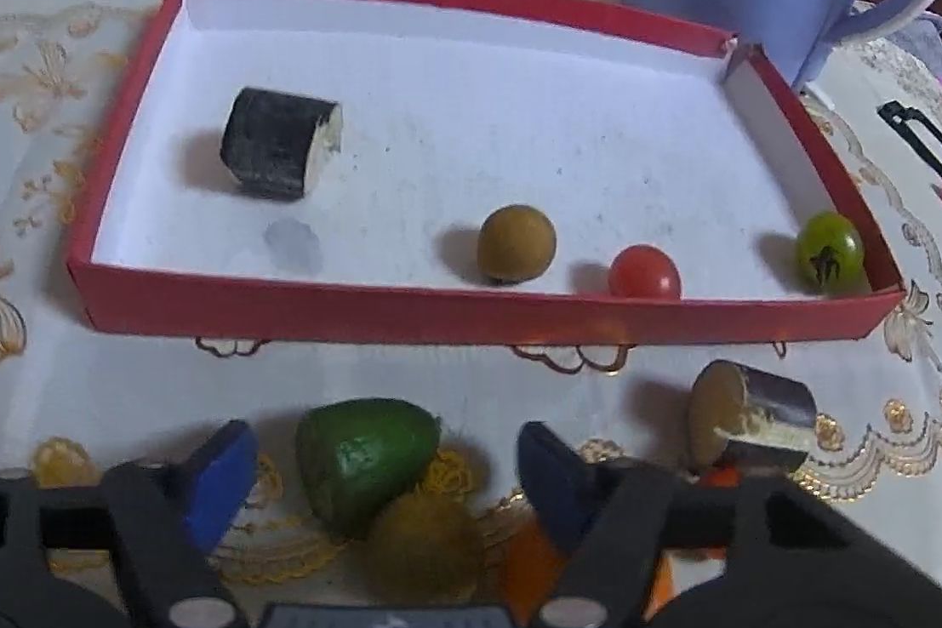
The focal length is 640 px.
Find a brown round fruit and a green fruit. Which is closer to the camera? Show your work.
Brown round fruit: pixel (516, 244), depth ≈ 20.0 cm
Green fruit: pixel (367, 465), depth ≈ 14.4 cm
Depths: 14.4 < 20.0
Closer: green fruit
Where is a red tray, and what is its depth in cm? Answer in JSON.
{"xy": [324, 314], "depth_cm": 17.6}
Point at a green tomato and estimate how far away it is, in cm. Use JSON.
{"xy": [828, 250], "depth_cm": 22.4}
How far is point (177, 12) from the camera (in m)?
0.266
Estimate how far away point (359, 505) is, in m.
0.143
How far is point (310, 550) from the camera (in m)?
0.153
